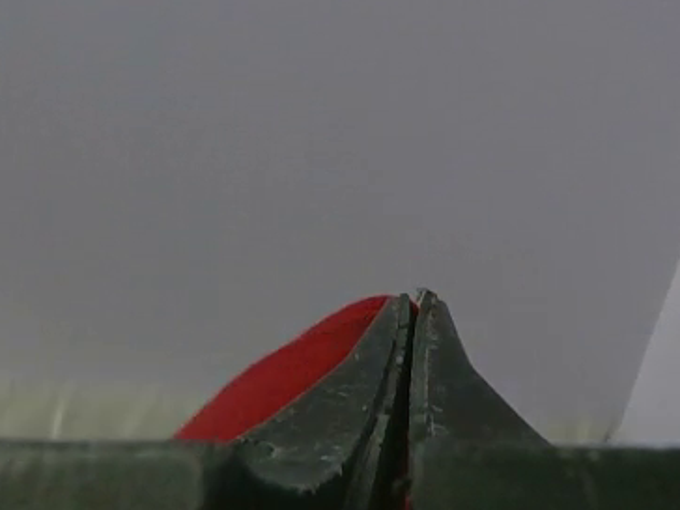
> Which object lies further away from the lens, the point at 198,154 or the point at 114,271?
the point at 114,271
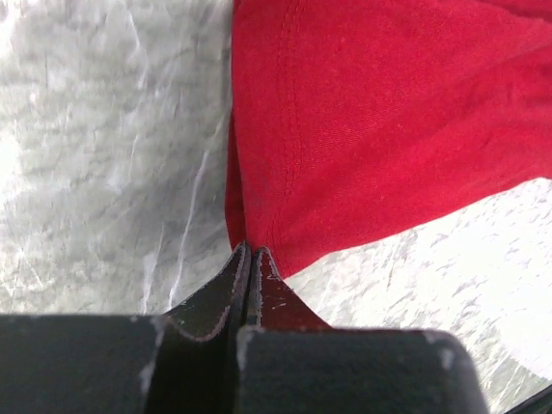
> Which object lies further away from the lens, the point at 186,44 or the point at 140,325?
the point at 186,44
